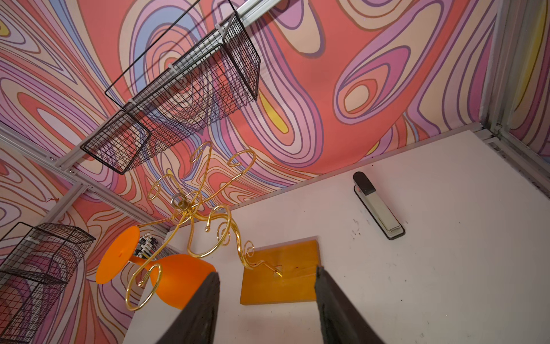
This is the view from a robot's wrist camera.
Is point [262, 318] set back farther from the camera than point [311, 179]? no
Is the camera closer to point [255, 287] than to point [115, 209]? yes
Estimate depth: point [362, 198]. That's 0.476 metres.
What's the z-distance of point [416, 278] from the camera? I'd say 0.351 metres.
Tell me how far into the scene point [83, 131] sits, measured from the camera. 0.600 metres or so.
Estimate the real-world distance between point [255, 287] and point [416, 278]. It's about 0.343 metres.
